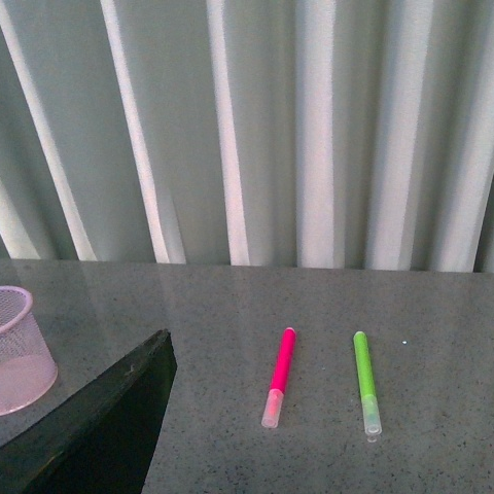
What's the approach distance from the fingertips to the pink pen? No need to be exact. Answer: Approximately 9 inches.
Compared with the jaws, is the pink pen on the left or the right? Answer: Left.
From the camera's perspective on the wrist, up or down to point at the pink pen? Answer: Down.
